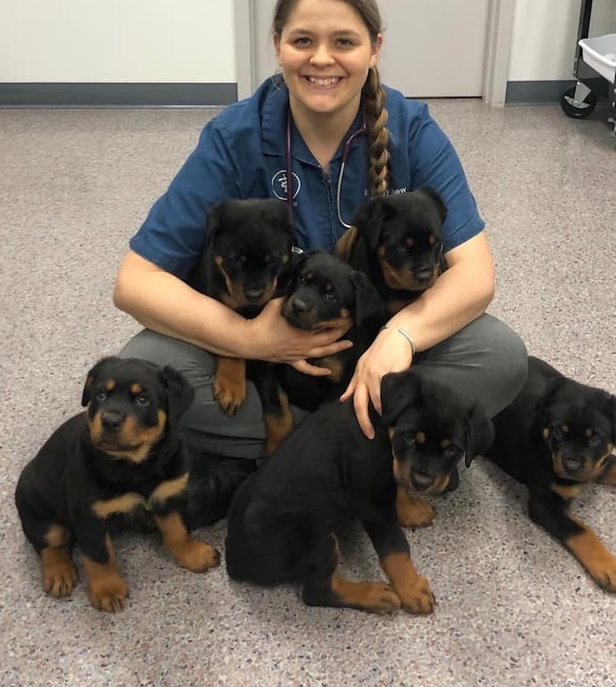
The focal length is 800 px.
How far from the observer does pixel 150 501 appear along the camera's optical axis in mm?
1357

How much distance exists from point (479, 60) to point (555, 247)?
1.77 metres

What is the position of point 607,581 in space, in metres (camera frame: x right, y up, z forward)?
(0.52, -0.41, 1.39)

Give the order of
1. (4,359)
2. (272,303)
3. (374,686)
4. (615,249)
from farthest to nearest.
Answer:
(615,249) → (4,359) → (272,303) → (374,686)

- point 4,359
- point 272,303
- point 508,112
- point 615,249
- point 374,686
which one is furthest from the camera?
point 508,112

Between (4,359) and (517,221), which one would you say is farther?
(517,221)

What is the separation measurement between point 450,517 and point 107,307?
1.22 metres

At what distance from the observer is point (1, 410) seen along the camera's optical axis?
188 centimetres

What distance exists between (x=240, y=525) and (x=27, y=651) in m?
0.39

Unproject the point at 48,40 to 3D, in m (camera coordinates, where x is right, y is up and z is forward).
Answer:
(-1.25, 1.46, 3.84)

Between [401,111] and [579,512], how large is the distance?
87cm

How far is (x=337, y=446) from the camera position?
136cm

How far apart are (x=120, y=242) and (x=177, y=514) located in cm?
149

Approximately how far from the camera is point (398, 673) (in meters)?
1.26

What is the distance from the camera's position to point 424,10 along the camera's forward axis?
3853 millimetres

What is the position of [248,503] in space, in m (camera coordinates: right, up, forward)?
(-0.10, -0.27, 1.36)

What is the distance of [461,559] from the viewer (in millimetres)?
1477

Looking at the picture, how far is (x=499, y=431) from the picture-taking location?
1.62 meters

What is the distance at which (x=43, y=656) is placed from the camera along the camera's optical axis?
1.31 meters

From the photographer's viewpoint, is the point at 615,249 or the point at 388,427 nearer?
the point at 388,427

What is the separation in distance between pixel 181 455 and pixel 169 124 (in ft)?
8.98

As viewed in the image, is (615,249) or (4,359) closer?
(4,359)

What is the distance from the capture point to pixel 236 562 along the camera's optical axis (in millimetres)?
1397
